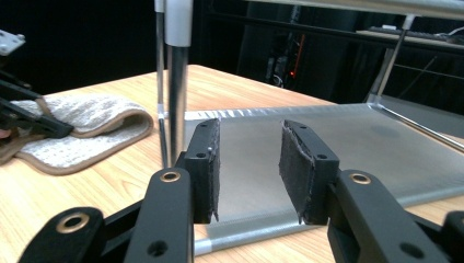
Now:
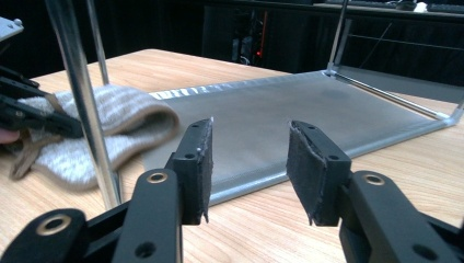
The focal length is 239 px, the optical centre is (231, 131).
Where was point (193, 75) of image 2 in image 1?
[237, 95]
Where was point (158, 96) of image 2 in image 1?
[205, 115]
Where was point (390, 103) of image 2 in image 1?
[446, 147]
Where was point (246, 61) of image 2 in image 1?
[279, 81]
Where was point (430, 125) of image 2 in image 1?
out of view
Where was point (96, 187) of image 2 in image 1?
hidden
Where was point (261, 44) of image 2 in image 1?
[295, 64]
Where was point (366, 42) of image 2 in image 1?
[407, 72]
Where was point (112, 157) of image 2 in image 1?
hidden
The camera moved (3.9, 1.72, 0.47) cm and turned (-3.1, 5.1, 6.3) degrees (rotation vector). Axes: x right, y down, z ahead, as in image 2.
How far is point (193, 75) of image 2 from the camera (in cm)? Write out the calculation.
In image 1: (237, 95)
Lens distortion: small
Corrected for the turn = (237, 95) rotated by (3.1, -5.1, -6.3) degrees = (211, 82)
Shift in x = 211 - 193 = 18 px
Pixels from centre = 211 - 231 = -20 px
Depth = (focal length * move right - pixels from centre * move ahead) / shift = (239 * 3.9 - (-20) * 0.47) / 18 = (932.1 - (-9.4)) / 18 = 941.5 / 18 = 52.3 cm
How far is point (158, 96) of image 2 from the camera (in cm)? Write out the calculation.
In image 1: (205, 115)
Lens distortion: small
Corrected for the turn = (205, 115) rotated by (3.1, -5.1, -6.3) degrees = (181, 106)
Shift in x = 181 - 158 = 23 px
Pixels from centre = 181 - 231 = -50 px
Depth = (focal length * move right - pixels from centre * move ahead) / shift = (239 * 3.9 - (-50) * 0.47) / 23 = (932.1 - (-23.5)) / 23 = 955.6 / 23 = 41.5 cm
